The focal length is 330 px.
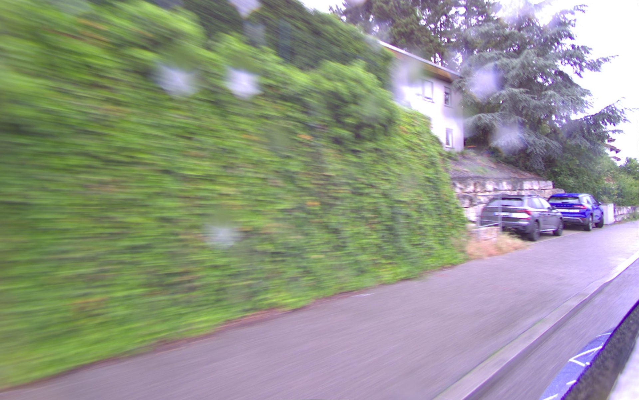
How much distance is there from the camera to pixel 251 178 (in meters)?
4.42

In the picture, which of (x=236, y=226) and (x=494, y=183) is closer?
(x=236, y=226)

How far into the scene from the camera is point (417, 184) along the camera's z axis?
7.15 m

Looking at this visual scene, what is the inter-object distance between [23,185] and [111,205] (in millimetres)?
680

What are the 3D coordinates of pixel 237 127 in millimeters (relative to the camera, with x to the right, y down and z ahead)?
(-1095, -923, 4633)

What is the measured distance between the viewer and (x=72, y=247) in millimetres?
2993

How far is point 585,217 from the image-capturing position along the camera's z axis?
14.3 m

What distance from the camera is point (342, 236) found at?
17.1 feet

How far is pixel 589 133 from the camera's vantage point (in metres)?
19.2

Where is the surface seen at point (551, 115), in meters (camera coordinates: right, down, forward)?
(13.01, -4.28, 18.21)

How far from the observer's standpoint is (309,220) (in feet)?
16.2

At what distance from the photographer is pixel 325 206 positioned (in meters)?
5.21

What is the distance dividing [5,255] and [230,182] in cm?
221

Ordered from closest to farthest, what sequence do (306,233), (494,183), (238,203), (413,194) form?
(238,203) < (306,233) < (413,194) < (494,183)

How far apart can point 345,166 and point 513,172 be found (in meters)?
16.5

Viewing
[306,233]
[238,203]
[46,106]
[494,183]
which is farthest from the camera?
[494,183]

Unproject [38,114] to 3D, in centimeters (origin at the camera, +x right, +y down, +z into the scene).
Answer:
(-254, -72, 303)

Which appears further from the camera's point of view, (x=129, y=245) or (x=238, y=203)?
(x=238, y=203)

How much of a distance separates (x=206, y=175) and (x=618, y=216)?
25.4 metres

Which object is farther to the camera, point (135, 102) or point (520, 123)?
point (520, 123)

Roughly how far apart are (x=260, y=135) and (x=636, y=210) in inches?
1218

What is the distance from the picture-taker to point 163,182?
144 inches

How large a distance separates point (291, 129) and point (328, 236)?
1.73 m
